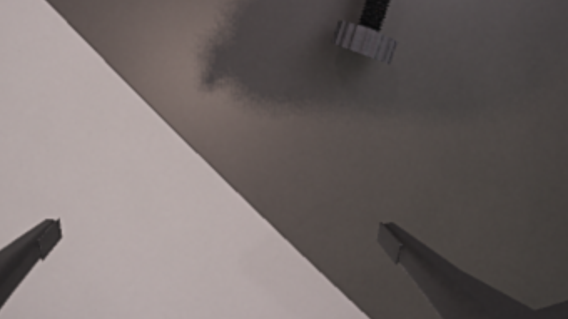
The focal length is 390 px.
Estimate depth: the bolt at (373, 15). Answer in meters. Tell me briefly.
Measured from the camera, the bolt at (373, 15) is 0.215 m away.

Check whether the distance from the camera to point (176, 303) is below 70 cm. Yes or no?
no

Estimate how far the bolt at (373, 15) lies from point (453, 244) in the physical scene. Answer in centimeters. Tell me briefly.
Measured in 3D, the distance from point (453, 244) to the bolt at (373, 15) is 19.9 cm.

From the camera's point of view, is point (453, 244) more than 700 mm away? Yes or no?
no

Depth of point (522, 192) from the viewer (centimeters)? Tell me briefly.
Relative to the camera, point (522, 192) sits at a depth of 29.1 cm.

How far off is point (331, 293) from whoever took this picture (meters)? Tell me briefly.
From the lens, point (331, 293) is about 1.212 m away.

